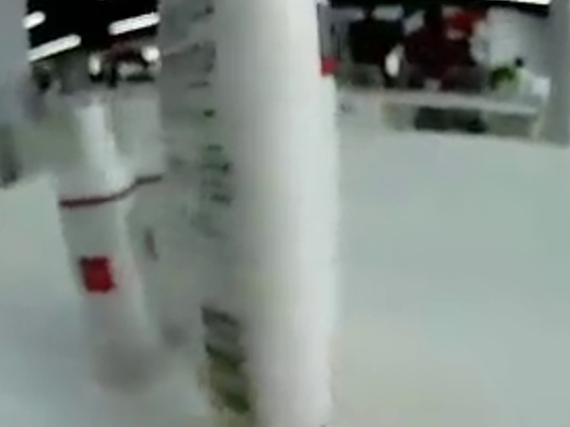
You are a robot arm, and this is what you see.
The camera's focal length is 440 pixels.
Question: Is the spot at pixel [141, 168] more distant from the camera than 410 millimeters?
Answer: nope

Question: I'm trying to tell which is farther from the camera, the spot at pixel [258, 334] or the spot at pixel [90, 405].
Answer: Between the spot at pixel [258, 334] and the spot at pixel [90, 405], the more distant from the lens is the spot at pixel [90, 405].

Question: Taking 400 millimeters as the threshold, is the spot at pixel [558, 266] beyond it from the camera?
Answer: nope

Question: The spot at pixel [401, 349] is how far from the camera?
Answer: Looking through the camera, the spot at pixel [401, 349] is about 196 millimeters away.

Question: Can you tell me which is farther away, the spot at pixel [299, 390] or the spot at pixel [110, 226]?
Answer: Between the spot at pixel [299, 390] and the spot at pixel [110, 226], the more distant from the lens is the spot at pixel [110, 226].

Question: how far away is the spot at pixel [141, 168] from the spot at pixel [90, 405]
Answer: The spot at pixel [90, 405] and the spot at pixel [141, 168] are 105 millimeters apart.

